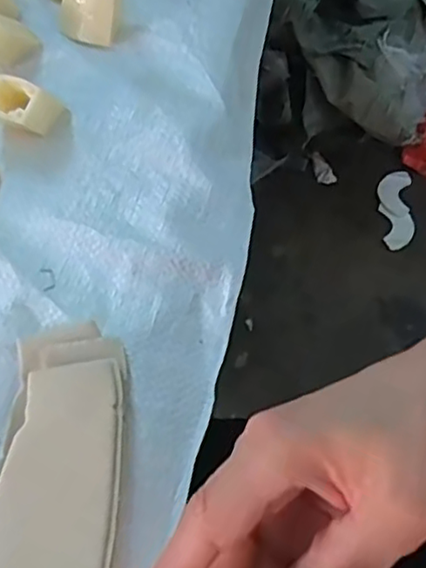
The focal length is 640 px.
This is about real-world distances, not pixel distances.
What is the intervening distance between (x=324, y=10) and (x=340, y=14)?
0.098 feet

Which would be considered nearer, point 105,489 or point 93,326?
point 105,489

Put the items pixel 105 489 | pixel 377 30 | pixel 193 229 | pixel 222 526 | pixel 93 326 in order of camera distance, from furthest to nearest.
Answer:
pixel 377 30 > pixel 193 229 > pixel 93 326 > pixel 105 489 > pixel 222 526

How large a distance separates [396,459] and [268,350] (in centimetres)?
88.8

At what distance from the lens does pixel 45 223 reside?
1.131 ft

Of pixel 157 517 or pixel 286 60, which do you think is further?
pixel 286 60

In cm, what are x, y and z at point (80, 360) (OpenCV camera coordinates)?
(-6.1, 3.5, 29.7)

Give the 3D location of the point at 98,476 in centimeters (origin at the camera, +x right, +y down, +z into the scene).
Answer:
(-4.7, 7.9, 27.0)

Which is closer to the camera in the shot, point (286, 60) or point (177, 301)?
point (177, 301)

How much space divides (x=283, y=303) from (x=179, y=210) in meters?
0.785

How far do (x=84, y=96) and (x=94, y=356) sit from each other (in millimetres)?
179

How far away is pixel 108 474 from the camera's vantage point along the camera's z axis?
0.271 meters

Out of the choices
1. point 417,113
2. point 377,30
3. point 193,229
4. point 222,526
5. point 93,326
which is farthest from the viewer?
point 417,113

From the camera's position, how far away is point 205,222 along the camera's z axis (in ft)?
1.148

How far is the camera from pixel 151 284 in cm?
32.8

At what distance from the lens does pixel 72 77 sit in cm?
40.1

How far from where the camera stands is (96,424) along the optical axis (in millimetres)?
280

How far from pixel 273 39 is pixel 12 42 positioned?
70.9cm

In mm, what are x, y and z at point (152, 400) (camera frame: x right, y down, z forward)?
(-28, 54, 302)

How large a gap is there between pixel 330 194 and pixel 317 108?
0.708 feet

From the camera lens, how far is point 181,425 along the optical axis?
0.301m

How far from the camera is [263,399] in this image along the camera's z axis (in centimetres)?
101.4

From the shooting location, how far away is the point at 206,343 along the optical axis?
324mm
